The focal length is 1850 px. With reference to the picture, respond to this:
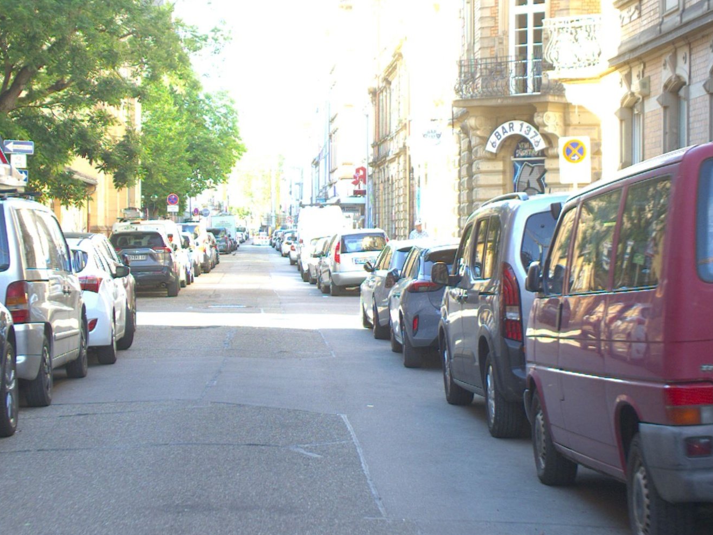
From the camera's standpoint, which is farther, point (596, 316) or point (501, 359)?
point (501, 359)

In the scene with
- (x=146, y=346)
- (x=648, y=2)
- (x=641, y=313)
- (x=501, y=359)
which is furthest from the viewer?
(x=648, y=2)

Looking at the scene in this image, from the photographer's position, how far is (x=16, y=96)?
44.5 meters

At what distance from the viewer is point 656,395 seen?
326 inches

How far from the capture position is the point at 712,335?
308 inches

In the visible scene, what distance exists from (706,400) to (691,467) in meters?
0.29

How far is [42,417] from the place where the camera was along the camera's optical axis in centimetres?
1521

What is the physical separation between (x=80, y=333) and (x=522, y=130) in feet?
91.9

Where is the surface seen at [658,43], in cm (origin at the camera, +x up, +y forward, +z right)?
(321, 2687, 437)

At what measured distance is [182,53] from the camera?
47.8m

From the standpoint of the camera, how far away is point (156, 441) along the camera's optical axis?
522 inches

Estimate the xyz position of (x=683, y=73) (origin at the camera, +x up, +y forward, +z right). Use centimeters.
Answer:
(265, 2545, 448)

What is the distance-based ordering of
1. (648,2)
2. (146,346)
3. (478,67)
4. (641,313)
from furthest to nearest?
(478,67)
(648,2)
(146,346)
(641,313)

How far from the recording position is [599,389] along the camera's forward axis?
968cm

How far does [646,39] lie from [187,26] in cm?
2306

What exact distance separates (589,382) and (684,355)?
6.37 feet

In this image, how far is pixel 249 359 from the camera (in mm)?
21401

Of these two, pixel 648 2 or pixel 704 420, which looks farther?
pixel 648 2

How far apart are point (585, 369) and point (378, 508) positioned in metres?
1.40

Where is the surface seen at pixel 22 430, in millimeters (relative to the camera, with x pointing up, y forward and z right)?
(-1204, 13715, -2495)

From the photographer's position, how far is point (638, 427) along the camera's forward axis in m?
8.98

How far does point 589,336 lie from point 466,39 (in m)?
46.0

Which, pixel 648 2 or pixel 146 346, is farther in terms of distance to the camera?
pixel 648 2
